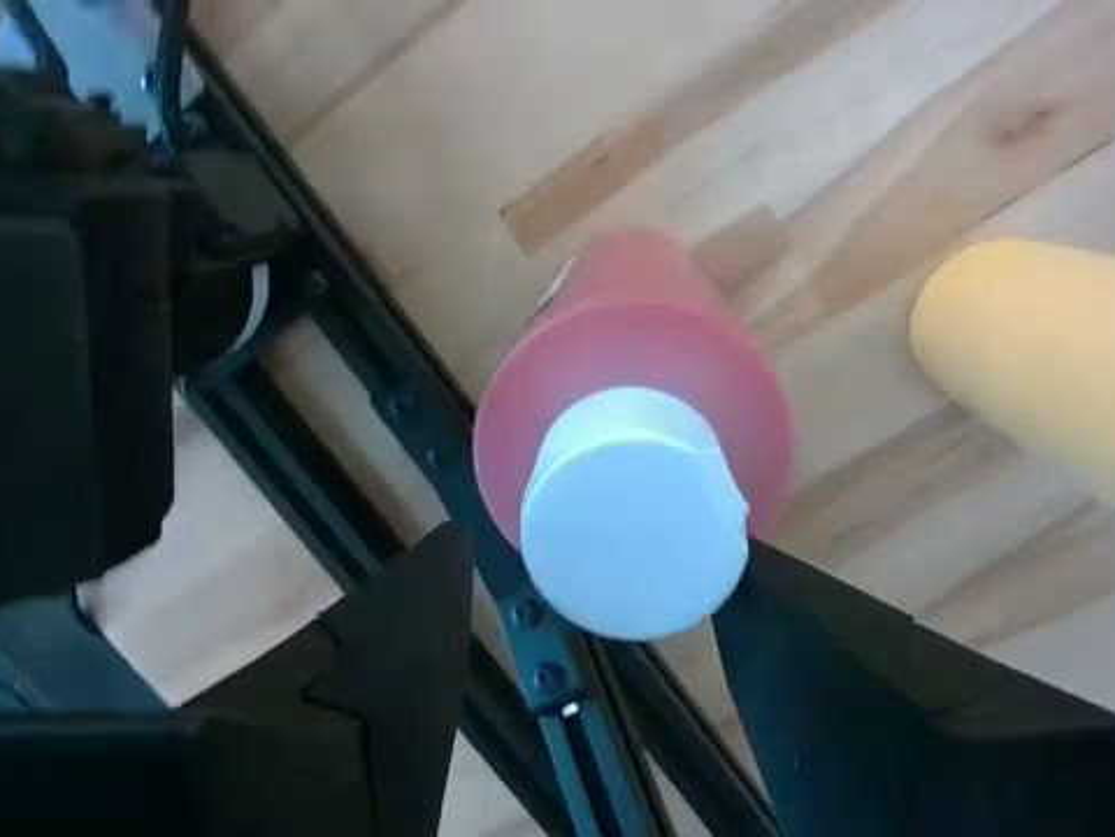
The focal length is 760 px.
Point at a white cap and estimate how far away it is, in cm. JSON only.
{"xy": [632, 508], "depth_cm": 8.9}
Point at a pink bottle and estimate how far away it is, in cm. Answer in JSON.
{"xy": [651, 356], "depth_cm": 11.4}
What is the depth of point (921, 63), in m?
0.211
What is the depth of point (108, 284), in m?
0.115
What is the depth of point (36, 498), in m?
0.114
